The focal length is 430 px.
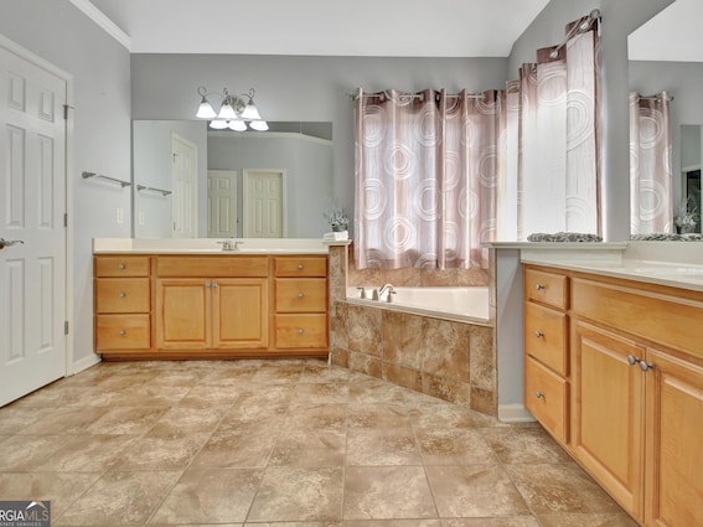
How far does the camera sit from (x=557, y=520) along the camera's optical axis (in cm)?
136

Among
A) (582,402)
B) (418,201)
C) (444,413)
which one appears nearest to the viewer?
(582,402)

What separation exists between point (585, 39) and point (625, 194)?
3.00ft

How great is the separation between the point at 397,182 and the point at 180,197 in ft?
6.14

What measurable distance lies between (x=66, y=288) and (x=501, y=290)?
9.14 ft

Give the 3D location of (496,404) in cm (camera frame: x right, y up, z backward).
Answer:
(74, -72, -216)

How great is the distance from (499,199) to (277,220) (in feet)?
6.15

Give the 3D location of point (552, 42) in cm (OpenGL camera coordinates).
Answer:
(136, 149, -283)

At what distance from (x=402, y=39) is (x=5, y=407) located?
142 inches

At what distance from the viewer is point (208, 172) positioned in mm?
3720

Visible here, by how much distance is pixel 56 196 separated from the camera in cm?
282

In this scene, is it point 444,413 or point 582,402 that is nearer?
point 582,402

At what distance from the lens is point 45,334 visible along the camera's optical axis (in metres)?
2.76

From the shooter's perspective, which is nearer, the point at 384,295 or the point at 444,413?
the point at 444,413

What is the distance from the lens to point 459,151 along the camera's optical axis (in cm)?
347

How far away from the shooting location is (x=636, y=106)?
2001 mm

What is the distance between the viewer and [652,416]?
3.75 feet

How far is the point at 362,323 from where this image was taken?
292 cm

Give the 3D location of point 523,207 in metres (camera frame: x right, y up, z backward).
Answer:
(1.29, 0.42, -3.13)

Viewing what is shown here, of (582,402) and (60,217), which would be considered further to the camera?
(60,217)

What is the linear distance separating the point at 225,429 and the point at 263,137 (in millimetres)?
2493

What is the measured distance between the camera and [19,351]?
2.53 meters

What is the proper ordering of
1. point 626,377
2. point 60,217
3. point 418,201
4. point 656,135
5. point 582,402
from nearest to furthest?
point 626,377 < point 582,402 < point 656,135 < point 60,217 < point 418,201
